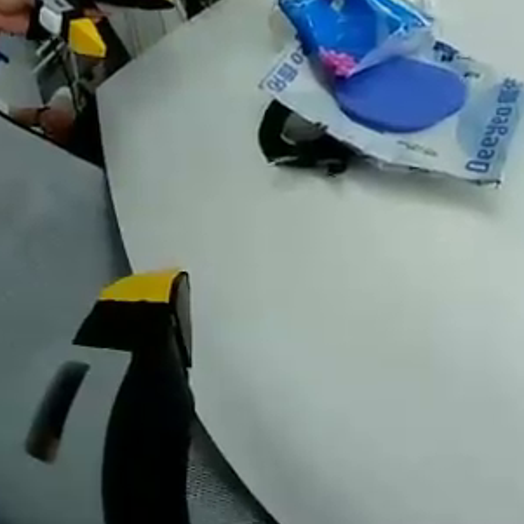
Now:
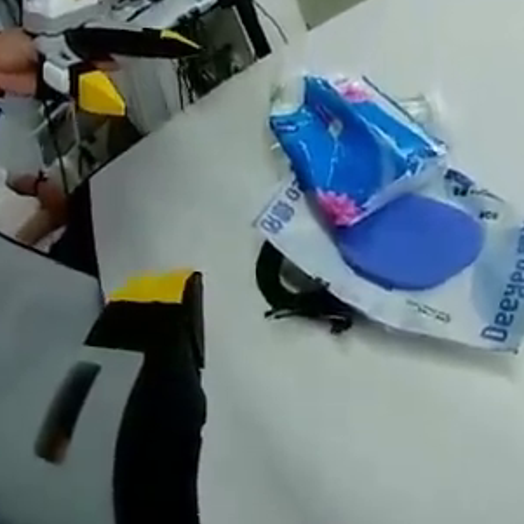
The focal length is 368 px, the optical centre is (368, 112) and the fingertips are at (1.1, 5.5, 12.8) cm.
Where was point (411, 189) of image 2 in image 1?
[403, 53]
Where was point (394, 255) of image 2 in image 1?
[387, 102]
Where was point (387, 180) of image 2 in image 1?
[382, 39]
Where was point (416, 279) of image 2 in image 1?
[407, 122]
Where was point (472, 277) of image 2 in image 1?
[457, 122]
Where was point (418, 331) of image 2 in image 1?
[408, 164]
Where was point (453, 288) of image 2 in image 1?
[440, 130]
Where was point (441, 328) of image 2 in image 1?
[429, 161]
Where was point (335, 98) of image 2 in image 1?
out of view
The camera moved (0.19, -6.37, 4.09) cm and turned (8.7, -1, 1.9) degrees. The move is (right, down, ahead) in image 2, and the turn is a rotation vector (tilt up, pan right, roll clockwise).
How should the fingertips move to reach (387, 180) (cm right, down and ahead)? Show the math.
In image 1: (382, 39)
Lens distortion: small
With the camera's turn undone = (382, 39) rotated by (-8.7, 1, -1.9) degrees = (387, 95)
Disparity in y = 95 − 180 = -85 px
Pixels from centre = 95 − 112 = -17 px
Depth = (focal length × move down − pixels from centre × move ahead) ÷ disparity = (368 × (-6.37) − (-17) × 4.09) ÷ (-85) = (-2344.16 − (-69.53)) ÷ (-85) = -2274.63 ÷ (-85) = 26.8 cm
Right of the camera = (x − centre x) × depth ÷ focal length = (387 − 368) × 26.8 ÷ 368 = 1.4 cm
Down from the camera = (y − centre y) × depth ÷ focal length = (180 − 112) × 26.8 ÷ 368 = 5.0 cm
From the fingertips = (right, down, depth) − fingertips = (1.4, 5.0, 26.8) − (1.1, 5.5, 12.8) = (0.3, -0.5, 14.0) cm
Between the fingers? no
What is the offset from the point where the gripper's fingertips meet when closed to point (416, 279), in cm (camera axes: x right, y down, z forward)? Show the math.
In image 1: (407, 122)
Lens distortion: too large to triangulate
Estimated depth ≈ 22.2 cm
Right of the camera ≈ 3.2 cm
Down from the camera ≈ 10.9 cm
From the fingertips = (right, down, depth) − fingertips = (3.2, 10.9, 22.2) − (1.1, 5.5, 12.8) = (2.1, 5.4, 9.4) cm
Between the fingers? no
